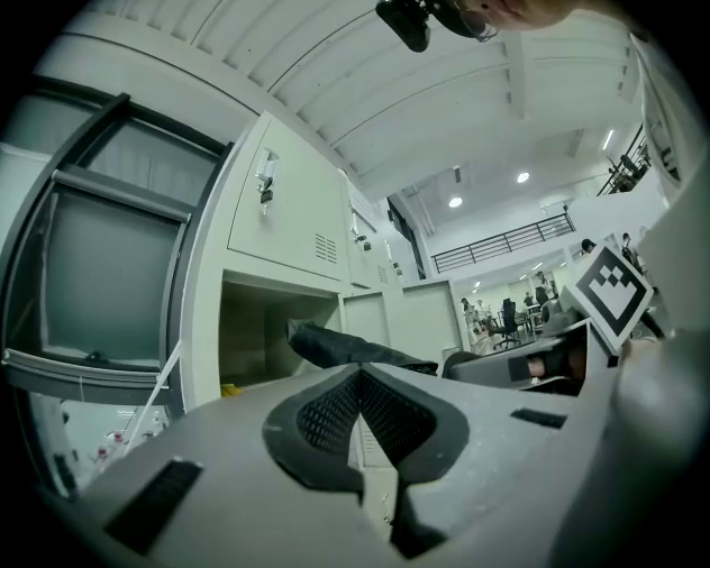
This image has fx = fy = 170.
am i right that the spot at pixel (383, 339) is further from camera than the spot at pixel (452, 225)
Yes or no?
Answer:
no
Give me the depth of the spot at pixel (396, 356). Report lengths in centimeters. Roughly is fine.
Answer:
19cm
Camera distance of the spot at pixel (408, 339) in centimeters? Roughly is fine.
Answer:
33cm
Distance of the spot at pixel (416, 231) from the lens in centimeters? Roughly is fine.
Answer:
567cm
